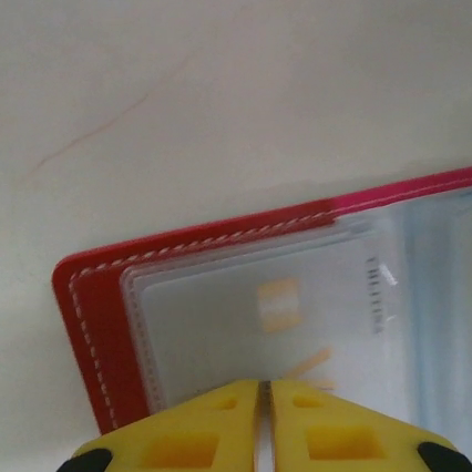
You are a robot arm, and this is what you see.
The left-right offset of the pale card near (279, 327) with respect to the end effector is 0.3 cm right.
The left-right offset of the red cover near (91, 306) with respect to the end effector is 3.7 cm left.
In the gripper's frame, the pale card near (279, 327) sits relative to its pointing line, up or down, at 1.0 cm up.
Depth-wise, along the approach, the pale card near (279, 327) lies in front of the fingers by 1.2 cm.
Counting only the direction the gripper points, the red cover near (91, 306) is ahead of the jaw tips by 0.7 cm.
